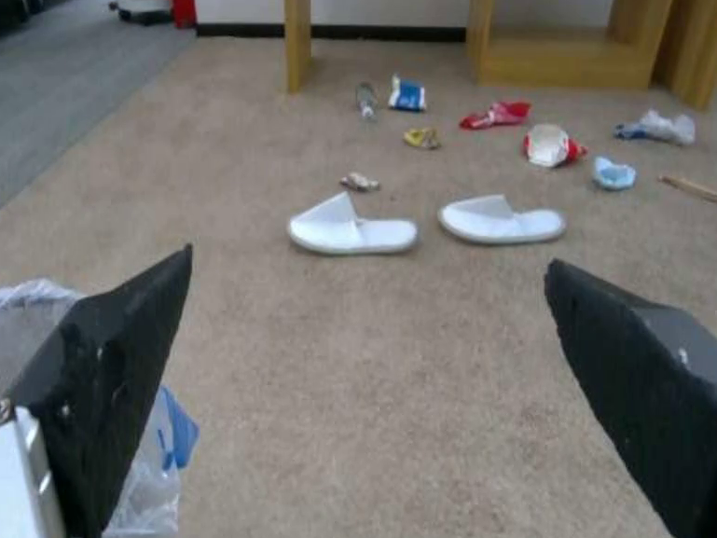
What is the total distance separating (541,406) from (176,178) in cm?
90.7

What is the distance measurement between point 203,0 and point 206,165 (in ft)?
3.83

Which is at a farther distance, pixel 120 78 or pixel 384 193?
pixel 120 78

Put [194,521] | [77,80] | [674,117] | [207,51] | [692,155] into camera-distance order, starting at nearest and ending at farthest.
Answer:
1. [194,521]
2. [692,155]
3. [674,117]
4. [77,80]
5. [207,51]

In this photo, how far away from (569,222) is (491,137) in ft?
1.24

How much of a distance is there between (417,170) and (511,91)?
2.014ft

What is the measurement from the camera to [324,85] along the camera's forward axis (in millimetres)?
1620

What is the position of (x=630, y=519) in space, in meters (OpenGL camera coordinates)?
(0.320, -0.222, -0.546)

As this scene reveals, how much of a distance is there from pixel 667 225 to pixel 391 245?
23.94 inches

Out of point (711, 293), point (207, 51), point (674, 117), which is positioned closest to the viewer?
point (711, 293)

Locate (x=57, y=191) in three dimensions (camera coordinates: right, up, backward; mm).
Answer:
(-730, 141, -1066)

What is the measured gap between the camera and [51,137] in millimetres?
1321

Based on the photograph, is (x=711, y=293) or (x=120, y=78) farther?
(x=120, y=78)

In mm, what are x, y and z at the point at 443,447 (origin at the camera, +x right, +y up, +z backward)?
(113, -177, -607)

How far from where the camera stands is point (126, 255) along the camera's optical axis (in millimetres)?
888

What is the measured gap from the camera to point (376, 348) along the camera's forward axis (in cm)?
73.3

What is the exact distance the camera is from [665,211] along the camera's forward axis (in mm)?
1045

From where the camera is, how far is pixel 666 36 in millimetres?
1669

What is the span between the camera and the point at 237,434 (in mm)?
611

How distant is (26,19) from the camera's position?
93.09 inches

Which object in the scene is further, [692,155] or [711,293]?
[692,155]

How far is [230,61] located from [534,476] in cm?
167.9

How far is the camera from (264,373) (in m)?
0.69
